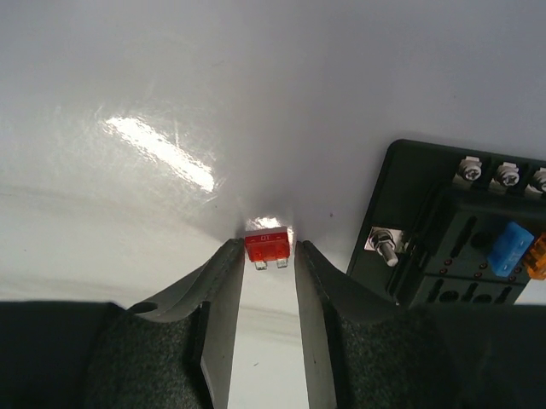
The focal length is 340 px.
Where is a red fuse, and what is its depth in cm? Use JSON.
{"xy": [268, 244], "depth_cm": 14.4}
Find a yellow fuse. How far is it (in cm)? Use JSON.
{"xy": [533, 256], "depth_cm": 12.4}
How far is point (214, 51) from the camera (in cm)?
11.1
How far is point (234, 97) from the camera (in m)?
0.118
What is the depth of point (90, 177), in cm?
13.5
